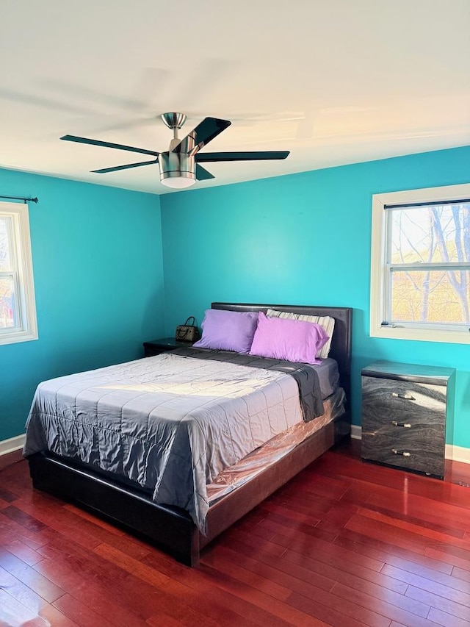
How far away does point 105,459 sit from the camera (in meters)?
2.48

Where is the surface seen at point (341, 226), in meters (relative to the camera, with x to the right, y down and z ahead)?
(0.93, -0.77, 3.70)

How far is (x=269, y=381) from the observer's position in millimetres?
2902

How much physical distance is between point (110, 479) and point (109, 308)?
2.24m

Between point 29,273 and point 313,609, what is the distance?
3265mm

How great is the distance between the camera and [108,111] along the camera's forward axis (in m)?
2.29

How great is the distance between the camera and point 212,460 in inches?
87.2

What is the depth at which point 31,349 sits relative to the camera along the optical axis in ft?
12.2

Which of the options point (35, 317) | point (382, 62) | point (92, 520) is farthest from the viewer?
point (35, 317)

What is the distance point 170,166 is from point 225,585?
216 cm

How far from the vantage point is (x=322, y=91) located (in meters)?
2.07

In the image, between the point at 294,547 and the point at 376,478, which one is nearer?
the point at 294,547

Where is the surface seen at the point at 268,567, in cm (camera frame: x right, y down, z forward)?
(17, 129, 214)

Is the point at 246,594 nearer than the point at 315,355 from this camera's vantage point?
Yes

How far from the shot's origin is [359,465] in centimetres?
325

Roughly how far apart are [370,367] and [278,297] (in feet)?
3.98

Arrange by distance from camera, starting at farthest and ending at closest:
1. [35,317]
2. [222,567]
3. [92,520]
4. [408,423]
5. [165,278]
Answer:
[165,278] → [35,317] → [408,423] → [92,520] → [222,567]

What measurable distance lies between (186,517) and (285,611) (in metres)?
0.60

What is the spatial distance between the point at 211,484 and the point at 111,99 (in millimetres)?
2048

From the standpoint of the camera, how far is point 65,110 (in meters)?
2.27

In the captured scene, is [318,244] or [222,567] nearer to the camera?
[222,567]

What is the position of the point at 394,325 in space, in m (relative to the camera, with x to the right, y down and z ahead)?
(1.34, 0.10, 3.54)

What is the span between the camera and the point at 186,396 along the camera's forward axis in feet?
8.38
